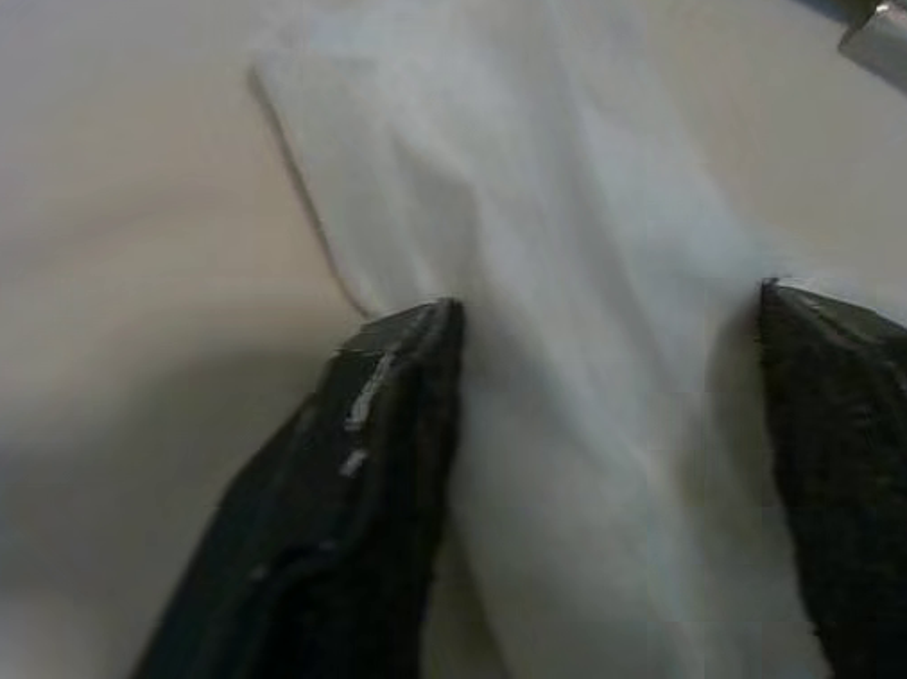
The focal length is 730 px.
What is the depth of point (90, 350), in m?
0.09
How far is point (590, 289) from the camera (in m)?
0.10
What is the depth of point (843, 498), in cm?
7.3
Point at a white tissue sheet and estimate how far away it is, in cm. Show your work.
Position in the image: (493, 154)
Endpoints: (465, 385), (760, 259)
Apparent size = sqrt((760 - 465)**2 + (385 - 259)**2) = 321 px
Real size ~ 4.6 cm
Distance = focal length * real size / apparent size = 730 * 4.6 / 321 = 10.5 cm
